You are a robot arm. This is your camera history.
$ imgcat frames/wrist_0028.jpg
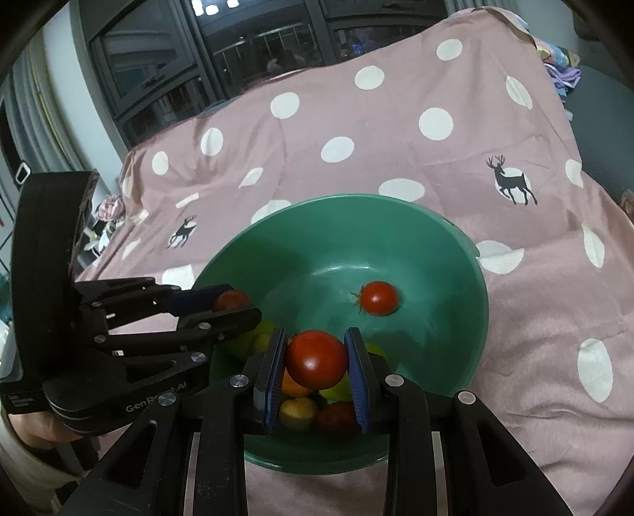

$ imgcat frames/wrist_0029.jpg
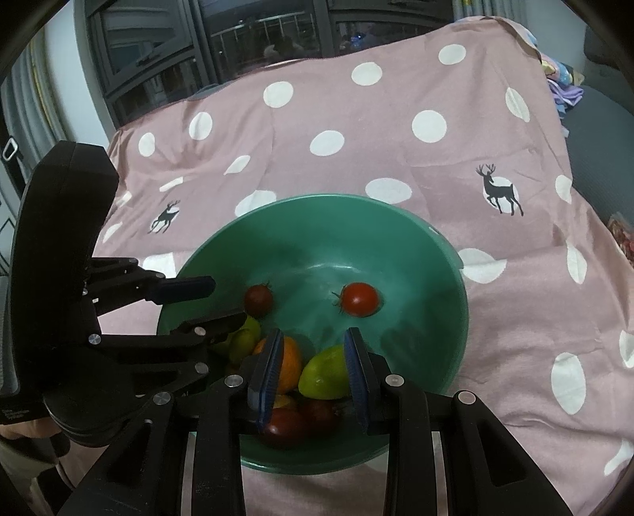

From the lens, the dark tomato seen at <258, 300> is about 21.9 cm away.
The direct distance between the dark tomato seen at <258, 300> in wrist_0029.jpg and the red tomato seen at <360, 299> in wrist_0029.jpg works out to 9.2 cm.
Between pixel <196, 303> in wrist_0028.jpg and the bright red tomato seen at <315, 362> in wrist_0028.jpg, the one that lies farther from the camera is pixel <196, 303> in wrist_0028.jpg.
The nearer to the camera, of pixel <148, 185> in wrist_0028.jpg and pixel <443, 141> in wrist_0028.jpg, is pixel <443, 141> in wrist_0028.jpg.
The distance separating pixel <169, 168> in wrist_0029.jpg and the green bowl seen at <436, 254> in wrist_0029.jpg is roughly 65.7 cm.
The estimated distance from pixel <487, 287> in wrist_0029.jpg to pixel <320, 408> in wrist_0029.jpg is 19.6 cm.
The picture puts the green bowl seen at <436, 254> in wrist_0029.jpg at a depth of 15.2 cm.
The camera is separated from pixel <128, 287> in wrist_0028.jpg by 13.8 cm.
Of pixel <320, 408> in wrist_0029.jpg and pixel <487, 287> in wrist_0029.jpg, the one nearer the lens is pixel <320, 408> in wrist_0029.jpg.
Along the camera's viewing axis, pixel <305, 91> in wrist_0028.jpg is 44.4 cm out.
